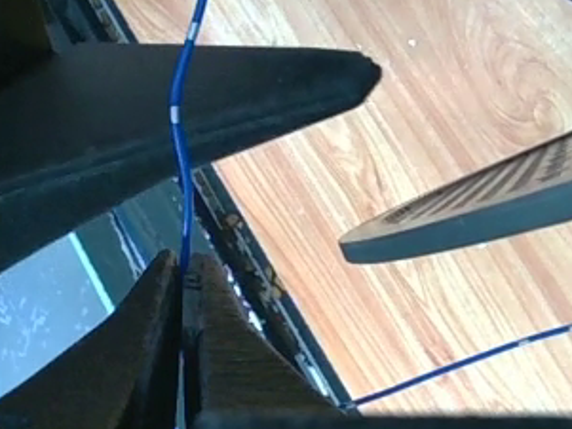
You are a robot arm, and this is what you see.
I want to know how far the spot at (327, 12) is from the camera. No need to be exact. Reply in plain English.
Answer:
34cm.
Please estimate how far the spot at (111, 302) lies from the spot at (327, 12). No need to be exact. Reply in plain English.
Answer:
My estimate is 27cm.
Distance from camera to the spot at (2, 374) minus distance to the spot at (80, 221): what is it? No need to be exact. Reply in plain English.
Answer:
It's 56cm farther away.
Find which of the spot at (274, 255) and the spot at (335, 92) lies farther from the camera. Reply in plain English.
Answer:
The farther one is the spot at (274, 255).
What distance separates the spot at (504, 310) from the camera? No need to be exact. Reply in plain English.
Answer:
I'd say 32cm.
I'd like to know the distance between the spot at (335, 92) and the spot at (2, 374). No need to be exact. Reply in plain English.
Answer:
Somewhere around 63cm.
